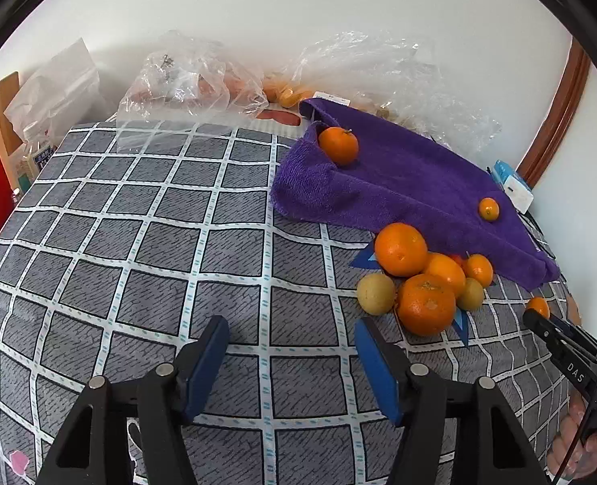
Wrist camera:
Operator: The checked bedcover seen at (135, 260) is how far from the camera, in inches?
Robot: 4.9 inches
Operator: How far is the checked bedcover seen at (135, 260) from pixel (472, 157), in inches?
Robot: 22.8 inches
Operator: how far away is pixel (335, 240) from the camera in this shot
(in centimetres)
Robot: 17.5 centimetres
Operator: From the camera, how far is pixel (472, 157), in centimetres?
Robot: 40.9 centimetres
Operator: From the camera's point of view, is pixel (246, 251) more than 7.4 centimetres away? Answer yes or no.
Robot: yes
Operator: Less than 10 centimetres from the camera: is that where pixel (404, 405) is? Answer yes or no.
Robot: yes
